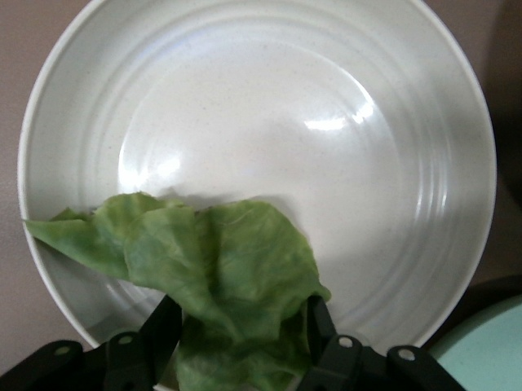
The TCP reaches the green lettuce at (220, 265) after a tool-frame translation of 0.3 in left, 1.6 in up and 1.5 in back.
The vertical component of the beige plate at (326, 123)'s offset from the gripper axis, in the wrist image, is 3.9 in up.
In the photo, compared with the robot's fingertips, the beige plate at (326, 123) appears higher.
